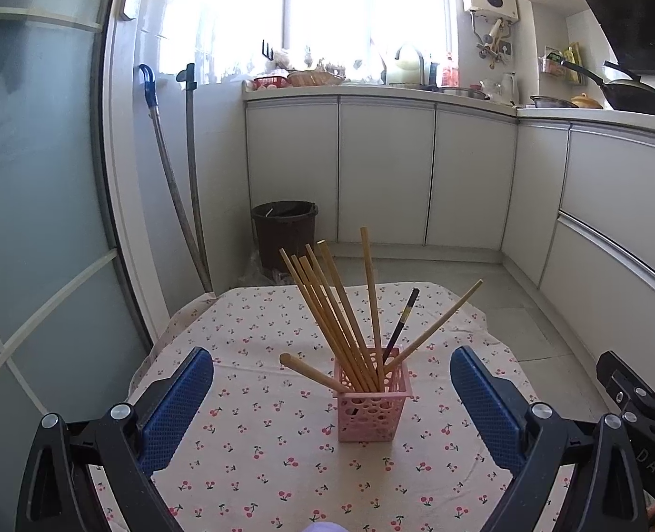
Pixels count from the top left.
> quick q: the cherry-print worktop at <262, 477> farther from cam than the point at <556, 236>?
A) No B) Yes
A
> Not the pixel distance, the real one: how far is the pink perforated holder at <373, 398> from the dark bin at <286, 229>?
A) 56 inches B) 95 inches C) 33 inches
C
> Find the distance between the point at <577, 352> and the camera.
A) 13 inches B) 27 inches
B
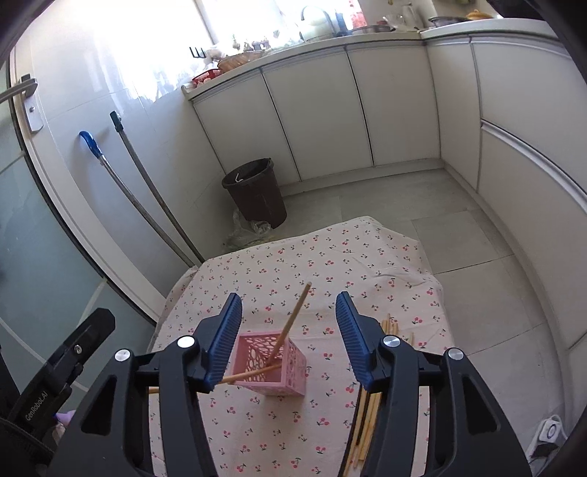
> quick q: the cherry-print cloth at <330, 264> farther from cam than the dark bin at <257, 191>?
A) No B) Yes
A
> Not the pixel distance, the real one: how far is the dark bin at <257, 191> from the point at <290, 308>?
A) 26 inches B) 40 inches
A
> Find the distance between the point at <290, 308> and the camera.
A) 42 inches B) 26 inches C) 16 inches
C
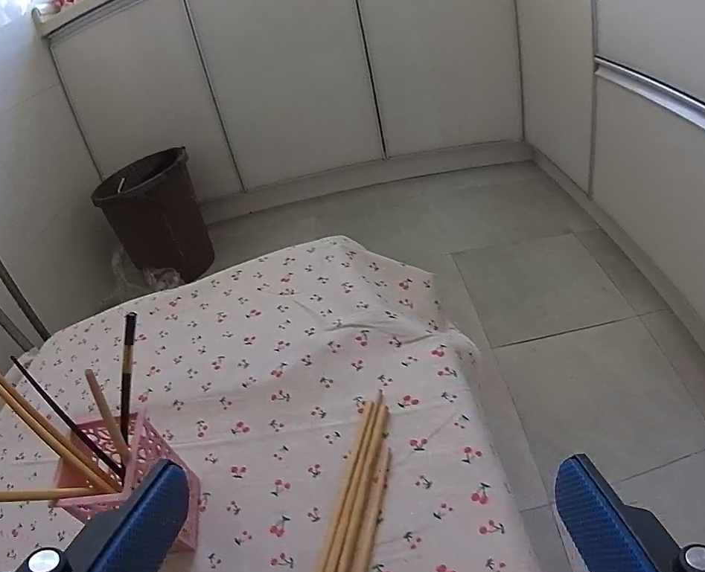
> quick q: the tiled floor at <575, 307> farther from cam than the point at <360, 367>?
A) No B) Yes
B
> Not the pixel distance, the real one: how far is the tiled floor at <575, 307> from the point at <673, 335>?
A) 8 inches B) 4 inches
A
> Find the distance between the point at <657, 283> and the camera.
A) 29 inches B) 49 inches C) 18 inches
A
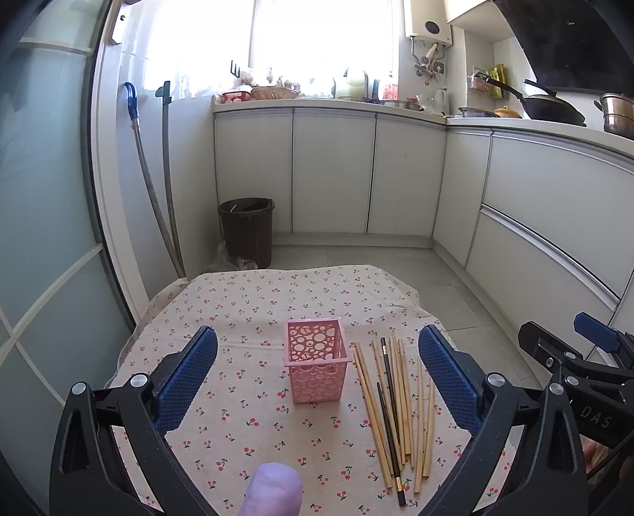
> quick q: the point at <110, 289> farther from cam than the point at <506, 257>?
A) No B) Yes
A
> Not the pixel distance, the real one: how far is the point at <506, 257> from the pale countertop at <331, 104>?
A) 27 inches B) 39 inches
B
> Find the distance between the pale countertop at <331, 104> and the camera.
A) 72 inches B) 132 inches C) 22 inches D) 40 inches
D
